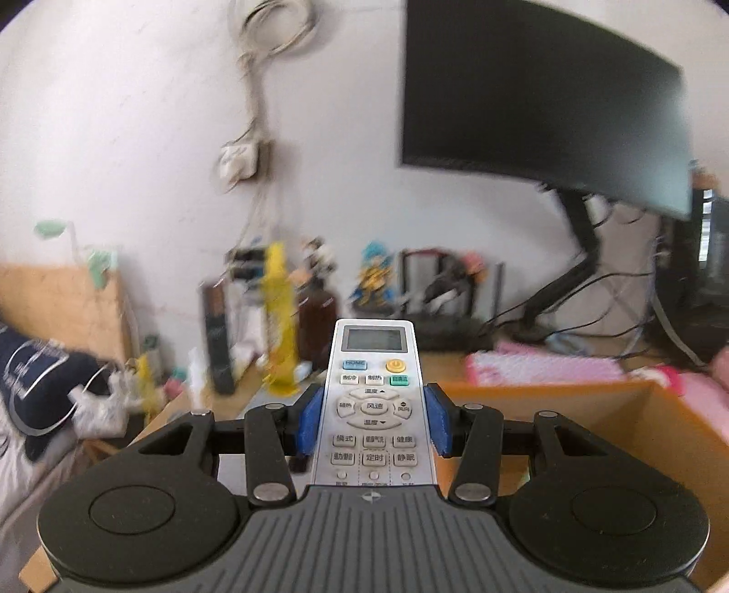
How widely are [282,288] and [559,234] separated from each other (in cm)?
62.8

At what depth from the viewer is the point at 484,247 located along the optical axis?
28.23 inches

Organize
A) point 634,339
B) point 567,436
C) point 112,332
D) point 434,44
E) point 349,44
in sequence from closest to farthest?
point 567,436 < point 434,44 < point 349,44 < point 634,339 < point 112,332

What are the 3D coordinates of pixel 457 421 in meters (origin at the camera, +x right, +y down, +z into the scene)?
(0.025, 0.034, 0.097)

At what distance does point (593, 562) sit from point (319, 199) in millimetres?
756

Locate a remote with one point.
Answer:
[374,402]

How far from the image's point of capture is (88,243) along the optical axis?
79.8 centimetres

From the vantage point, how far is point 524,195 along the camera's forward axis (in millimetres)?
673

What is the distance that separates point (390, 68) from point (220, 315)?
62.1 cm

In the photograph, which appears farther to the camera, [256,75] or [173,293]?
[173,293]

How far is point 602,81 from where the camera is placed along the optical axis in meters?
0.369

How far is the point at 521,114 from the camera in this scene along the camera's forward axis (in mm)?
409

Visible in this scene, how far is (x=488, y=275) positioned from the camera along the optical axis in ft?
2.406

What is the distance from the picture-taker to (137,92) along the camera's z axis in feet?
2.106

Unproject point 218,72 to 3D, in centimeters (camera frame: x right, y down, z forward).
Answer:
(-39.1, -59.3, 62.7)

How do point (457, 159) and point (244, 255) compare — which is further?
point (244, 255)

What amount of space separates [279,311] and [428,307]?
0.378 metres

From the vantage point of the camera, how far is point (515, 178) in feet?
1.456
